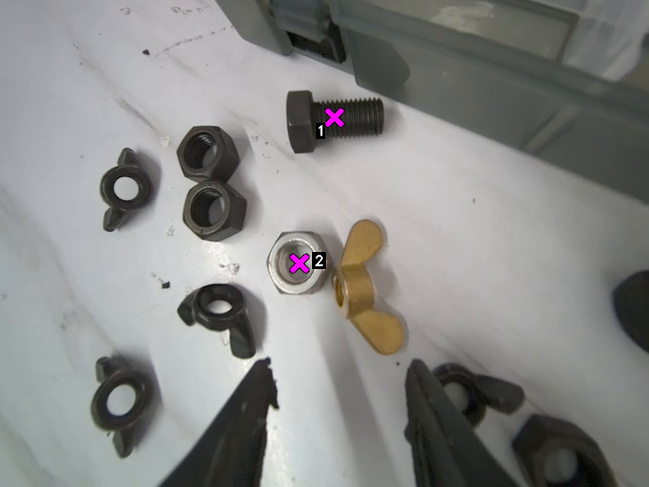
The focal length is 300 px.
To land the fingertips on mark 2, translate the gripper 1.5 cm to the left, 0.7 cm up and 4.6 cm forward.
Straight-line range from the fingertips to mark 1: 9.0 cm.
